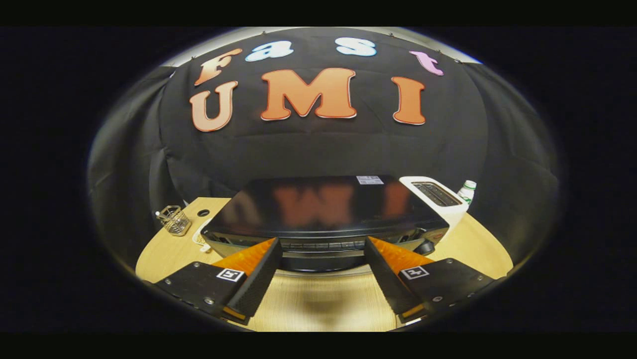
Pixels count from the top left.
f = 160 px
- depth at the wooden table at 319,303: 0.23 m.
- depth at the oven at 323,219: 0.22 m.
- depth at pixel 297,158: 0.66 m.
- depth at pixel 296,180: 0.37 m.
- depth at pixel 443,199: 0.32 m.
